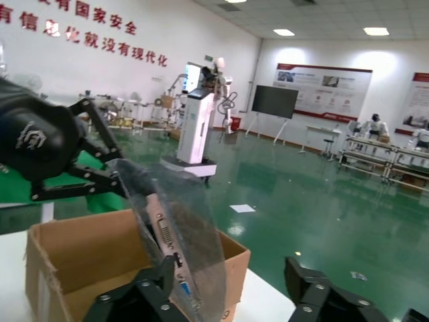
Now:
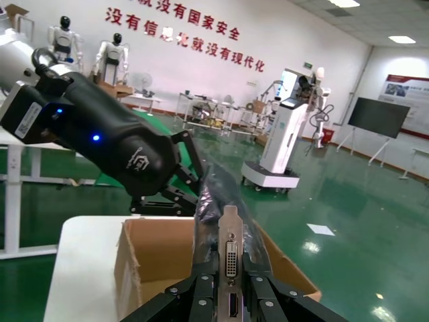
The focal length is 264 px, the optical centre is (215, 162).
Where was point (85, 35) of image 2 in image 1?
out of view
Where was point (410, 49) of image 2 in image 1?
[291, 40]
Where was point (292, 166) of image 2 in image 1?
[208, 154]
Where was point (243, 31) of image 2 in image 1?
[140, 25]
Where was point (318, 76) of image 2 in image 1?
[219, 66]
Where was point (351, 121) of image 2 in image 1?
[254, 107]
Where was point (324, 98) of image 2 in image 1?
[228, 86]
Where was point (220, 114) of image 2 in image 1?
[128, 113]
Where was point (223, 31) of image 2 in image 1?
[118, 25]
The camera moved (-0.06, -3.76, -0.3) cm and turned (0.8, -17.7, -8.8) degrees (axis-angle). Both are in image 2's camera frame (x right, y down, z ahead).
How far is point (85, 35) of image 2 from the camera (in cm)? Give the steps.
In image 1: out of view, so can't triangulate
Depth ≈ 521.9 cm
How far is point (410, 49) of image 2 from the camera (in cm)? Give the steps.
In image 1: (291, 40)
Lens distortion: small
With the camera's turn undone = (291, 40) rotated by (-0.8, 17.7, 8.8) degrees = (412, 46)
Shift in y = 46 − 49 = -3 px, too small to triangulate
Depth ≈ 675.4 cm
